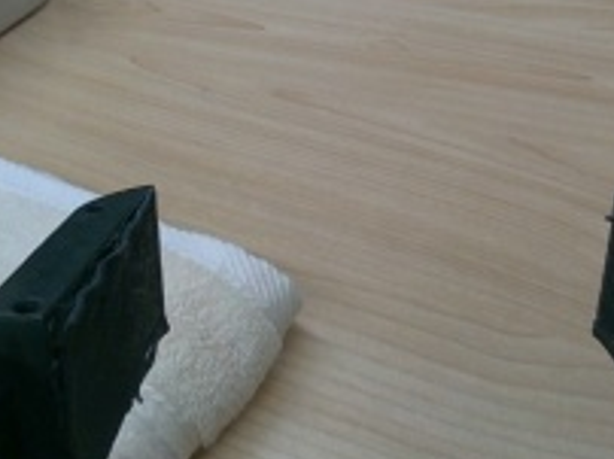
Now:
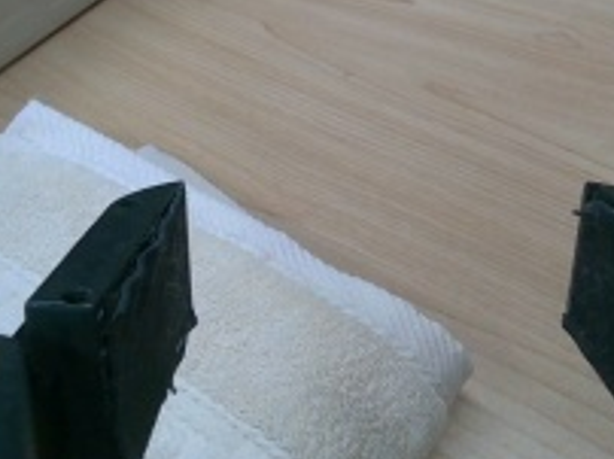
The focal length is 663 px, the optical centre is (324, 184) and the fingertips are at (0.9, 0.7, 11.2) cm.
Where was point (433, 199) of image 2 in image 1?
[278, 180]
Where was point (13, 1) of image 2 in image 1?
out of view
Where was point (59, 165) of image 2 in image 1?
out of view
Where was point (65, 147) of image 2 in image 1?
out of view
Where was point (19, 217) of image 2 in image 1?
out of view
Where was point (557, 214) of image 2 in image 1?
[387, 180]
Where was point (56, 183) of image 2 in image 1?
out of view
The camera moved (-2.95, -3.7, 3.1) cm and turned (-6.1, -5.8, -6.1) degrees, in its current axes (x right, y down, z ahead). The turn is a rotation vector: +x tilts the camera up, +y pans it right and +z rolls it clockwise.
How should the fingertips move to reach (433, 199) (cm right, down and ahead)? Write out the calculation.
In image 1: (278, 180)
Lens distortion: small
Corrected for the turn = (278, 180) rotated by (6.1, 5.8, 6.1) degrees = (350, 108)
Shift in y = 108 − 199 = -91 px
Pixels from centre = 108 − 184 = -76 px
Depth = (focal length × move down − pixels from centre × move ahead) ÷ shift = (663 × (-3.7) − (-76) × 3.1) ÷ (-91) = (-2453.1 − (-235.6)) ÷ (-91) = -2217.5 ÷ (-91) = 24.4 cm
Right of the camera = (x − centre x) × depth ÷ focal length = (433 − 324) × 24.4 ÷ 663 = 4.0 cm
Down from the camera = (y − centre y) × depth ÷ focal length = (199 − 184) × 24.4 ÷ 663 = 0.6 cm
From the fingertips = (right, down, depth) − fingertips = (4.0, 0.6, 24.4) − (0.9, 0.7, 11.2) = (3.1, -0.1, 13.2) cm
Would closing now pinch that exact spot? no
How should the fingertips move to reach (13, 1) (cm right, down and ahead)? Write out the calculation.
In image 1: out of view, so can't triangulate
Estimated depth ≈ 30.5 cm
Right of the camera = (x − centre x) × depth ÷ focal length = (13 − 324) × 30.5 ÷ 663 = -14.3 cm
Down from the camera = (y − centre y) × depth ÷ focal length = (1 − 184) × 30.5 ÷ 663 = -8.4 cm
From the fingertips = (right, down, depth) − fingertips = (-14.3, -8.4, 30.5) − (0.9, 0.7, 11.2) = (-15.2, -9.1, 19.3) cm
Would closing now pinch that exact spot? no
